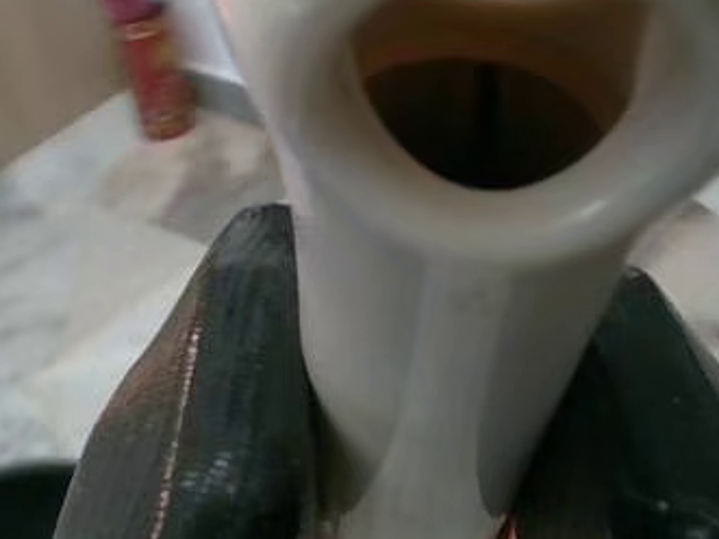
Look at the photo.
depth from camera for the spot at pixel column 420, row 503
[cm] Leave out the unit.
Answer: 7.6
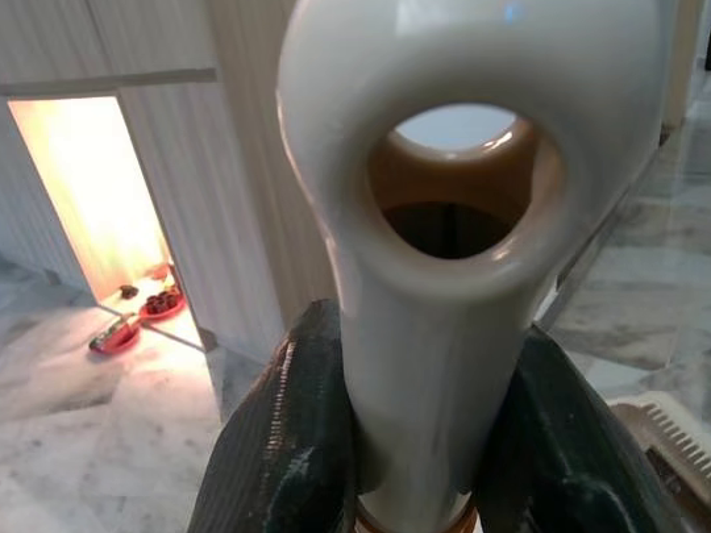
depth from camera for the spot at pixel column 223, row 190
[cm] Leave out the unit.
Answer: 112.7
